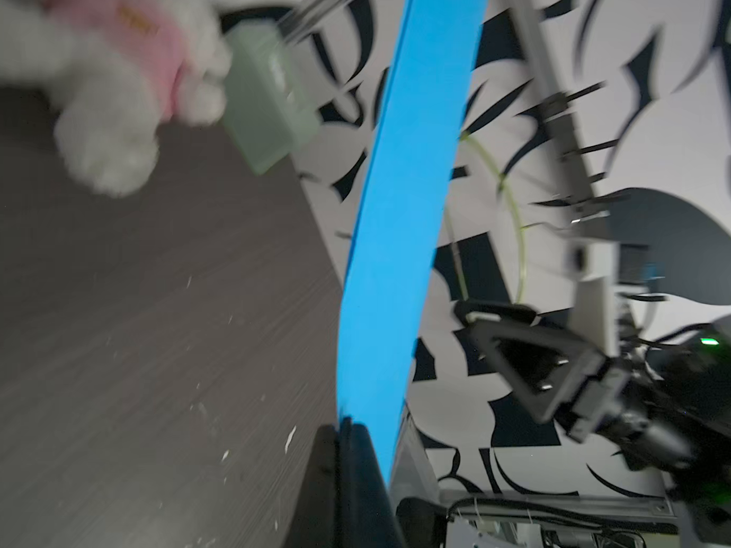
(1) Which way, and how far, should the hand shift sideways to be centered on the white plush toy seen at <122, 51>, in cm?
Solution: For the white plush toy seen at <122, 51>: 19.8 cm to the left.
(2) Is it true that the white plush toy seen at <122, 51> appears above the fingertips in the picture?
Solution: Yes.
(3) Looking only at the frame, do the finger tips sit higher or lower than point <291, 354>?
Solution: The finger tips are lower in the frame.
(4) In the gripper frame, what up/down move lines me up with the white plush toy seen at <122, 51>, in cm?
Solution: In the gripper frame, the vertical correction needed to align with the white plush toy seen at <122, 51> is 9.1 cm up.
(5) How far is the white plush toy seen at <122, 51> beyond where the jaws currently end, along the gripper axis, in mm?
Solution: Approximately 310 mm.
